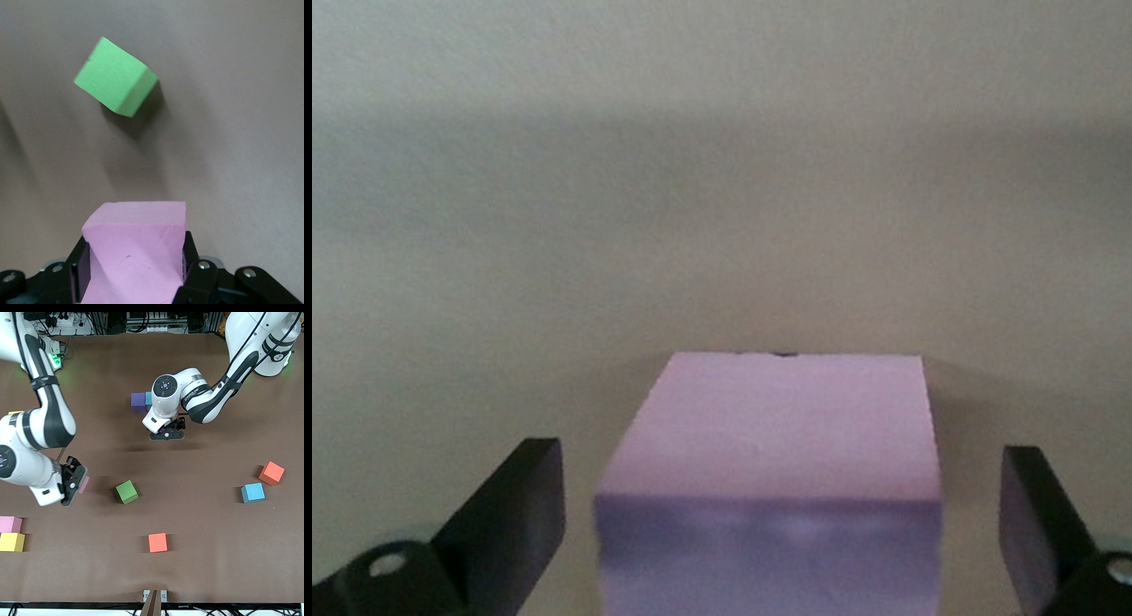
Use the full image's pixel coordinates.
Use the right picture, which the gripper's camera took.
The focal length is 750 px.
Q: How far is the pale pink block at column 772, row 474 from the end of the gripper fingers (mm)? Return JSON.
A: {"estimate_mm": 39}
